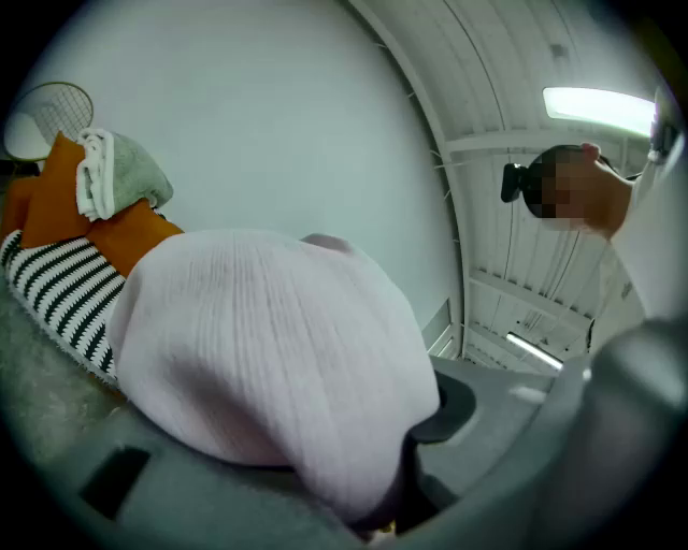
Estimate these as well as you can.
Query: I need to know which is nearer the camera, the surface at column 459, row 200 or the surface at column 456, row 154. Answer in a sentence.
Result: Checking the surface at column 459, row 200 against the surface at column 456, row 154, the one with less depth is the surface at column 456, row 154.
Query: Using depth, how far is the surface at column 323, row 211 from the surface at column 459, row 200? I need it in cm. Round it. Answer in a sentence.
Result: The Euclidean distance from the surface at column 323, row 211 to the surface at column 459, row 200 measures 149 centimetres.
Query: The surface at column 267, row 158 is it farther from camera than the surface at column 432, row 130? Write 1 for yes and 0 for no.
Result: 0
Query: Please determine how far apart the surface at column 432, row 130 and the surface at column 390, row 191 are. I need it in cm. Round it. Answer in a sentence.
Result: A straight line from the surface at column 432, row 130 to the surface at column 390, row 191 would be 76 centimetres long.
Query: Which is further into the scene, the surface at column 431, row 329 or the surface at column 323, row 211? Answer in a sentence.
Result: Looking at the surface at column 431, row 329 and the surface at column 323, row 211, the one further back is the surface at column 431, row 329.
